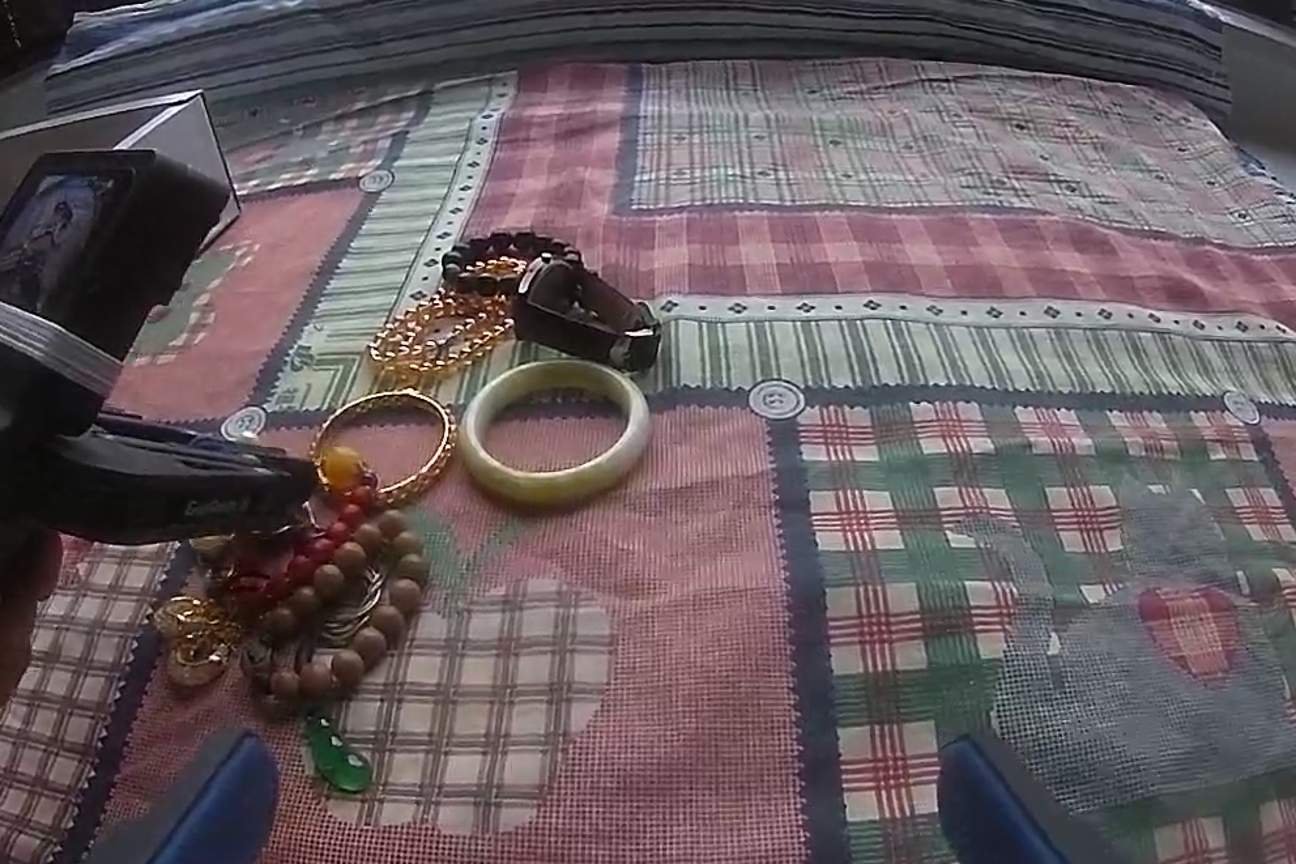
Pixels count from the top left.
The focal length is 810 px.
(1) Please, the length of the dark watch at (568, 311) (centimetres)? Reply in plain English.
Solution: The object referred to as the dark watch at (568, 311) is roughly 6.9 centimeters long.
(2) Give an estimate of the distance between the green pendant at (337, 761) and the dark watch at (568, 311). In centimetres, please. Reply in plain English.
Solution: Straight-line distance, the green pendant at (337, 761) to the dark watch at (568, 311): 22.6 centimeters.
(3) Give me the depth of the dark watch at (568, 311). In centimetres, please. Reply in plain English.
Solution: The depth at the dark watch at (568, 311) is 37.0 centimeters.
